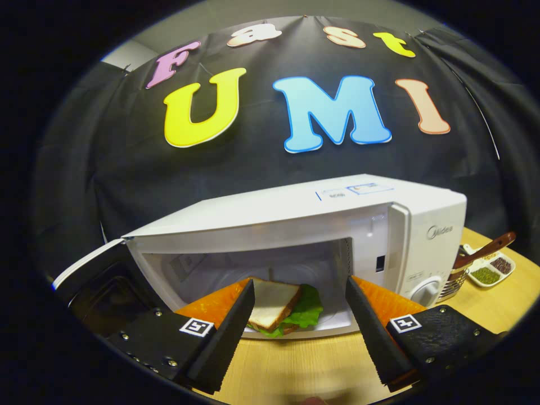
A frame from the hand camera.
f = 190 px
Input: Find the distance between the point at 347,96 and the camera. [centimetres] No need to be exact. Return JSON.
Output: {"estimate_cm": 44}
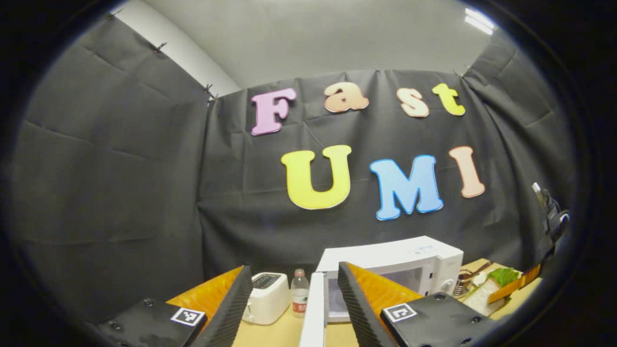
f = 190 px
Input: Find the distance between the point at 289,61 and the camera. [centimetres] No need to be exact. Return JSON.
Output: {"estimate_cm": 227}
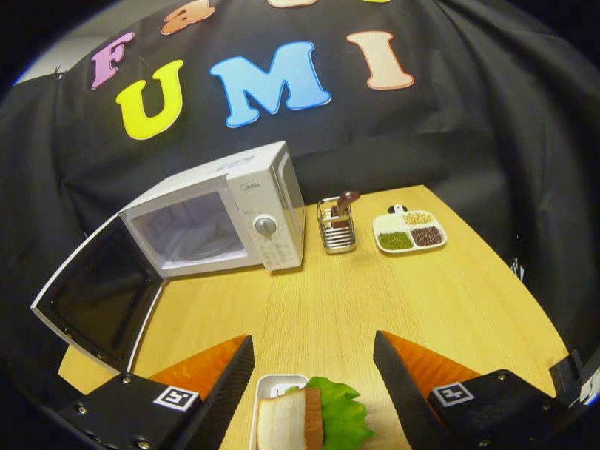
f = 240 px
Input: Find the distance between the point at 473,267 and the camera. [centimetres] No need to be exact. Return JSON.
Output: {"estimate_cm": 34}
